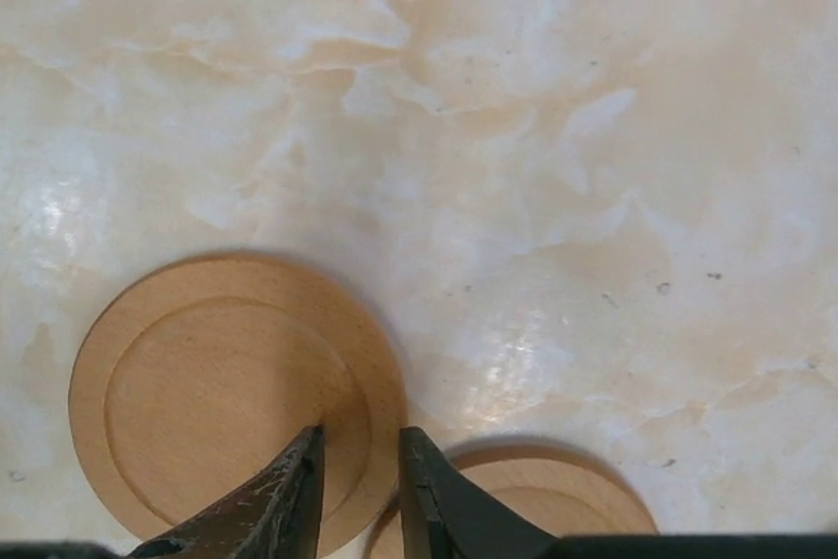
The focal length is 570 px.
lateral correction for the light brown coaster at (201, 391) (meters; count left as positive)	+0.04
